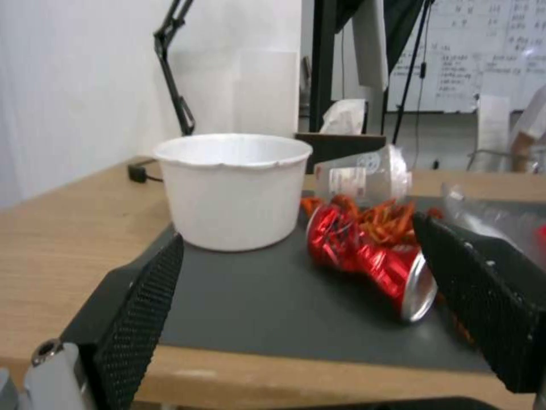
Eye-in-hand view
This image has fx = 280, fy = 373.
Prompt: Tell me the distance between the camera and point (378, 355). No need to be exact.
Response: 21 cm.

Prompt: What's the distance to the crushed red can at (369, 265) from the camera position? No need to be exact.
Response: 24 cm.

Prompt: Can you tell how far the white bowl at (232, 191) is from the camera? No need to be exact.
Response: 32 cm.

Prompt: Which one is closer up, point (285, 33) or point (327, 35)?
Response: Point (285, 33).

